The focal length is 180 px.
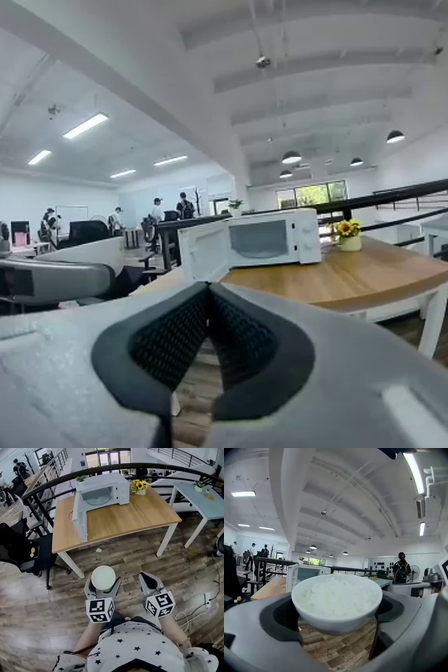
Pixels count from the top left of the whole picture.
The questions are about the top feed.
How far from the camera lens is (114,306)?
73 millimetres

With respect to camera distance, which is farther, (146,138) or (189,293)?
(146,138)

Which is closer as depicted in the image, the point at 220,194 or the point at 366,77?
the point at 366,77

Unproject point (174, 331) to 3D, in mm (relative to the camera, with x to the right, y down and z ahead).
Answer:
(-23, 52, 82)

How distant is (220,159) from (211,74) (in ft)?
5.73

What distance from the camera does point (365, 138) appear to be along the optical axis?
4926mm

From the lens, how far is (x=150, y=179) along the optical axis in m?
5.82

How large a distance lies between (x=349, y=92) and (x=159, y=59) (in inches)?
181.35

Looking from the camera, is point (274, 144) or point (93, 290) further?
point (274, 144)

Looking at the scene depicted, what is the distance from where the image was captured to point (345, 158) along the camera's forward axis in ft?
17.83

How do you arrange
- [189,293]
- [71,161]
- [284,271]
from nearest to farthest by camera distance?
1. [189,293]
2. [284,271]
3. [71,161]

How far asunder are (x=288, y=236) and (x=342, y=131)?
5.96m

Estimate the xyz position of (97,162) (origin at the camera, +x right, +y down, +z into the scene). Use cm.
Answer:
(-415.5, -191.2, 497.0)

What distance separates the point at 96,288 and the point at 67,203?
21.932 feet

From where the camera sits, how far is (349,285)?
0.54 metres

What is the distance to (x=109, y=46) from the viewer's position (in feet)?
2.75

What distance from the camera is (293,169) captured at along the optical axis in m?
5.84

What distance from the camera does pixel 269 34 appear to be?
190.0cm

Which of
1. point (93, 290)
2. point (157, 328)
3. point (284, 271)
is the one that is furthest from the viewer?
point (284, 271)

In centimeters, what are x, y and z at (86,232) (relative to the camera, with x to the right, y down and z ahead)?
(-108.8, 9.9, 124.8)

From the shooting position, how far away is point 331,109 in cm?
394.6

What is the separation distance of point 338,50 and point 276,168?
13.092 feet

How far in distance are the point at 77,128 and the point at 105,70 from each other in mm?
2330
